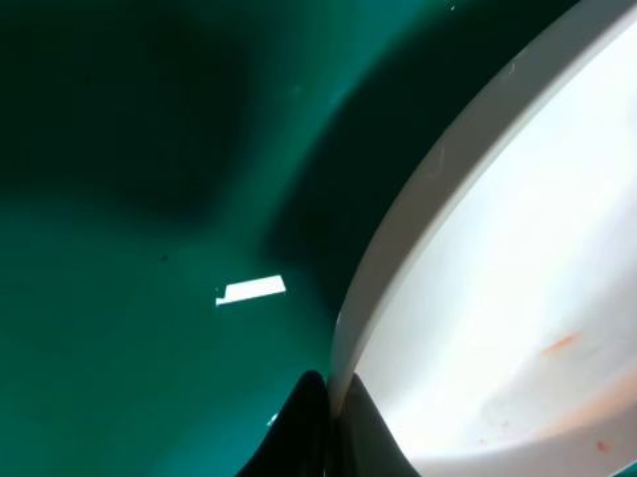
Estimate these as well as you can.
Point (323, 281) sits 12.3 cm from the camera.
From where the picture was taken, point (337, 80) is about 9.7 cm away.
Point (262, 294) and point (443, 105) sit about 7.0 cm from each other.
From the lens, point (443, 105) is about 10.7 cm away.
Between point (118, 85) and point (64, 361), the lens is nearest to point (118, 85).
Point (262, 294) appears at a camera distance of 12.1 cm.
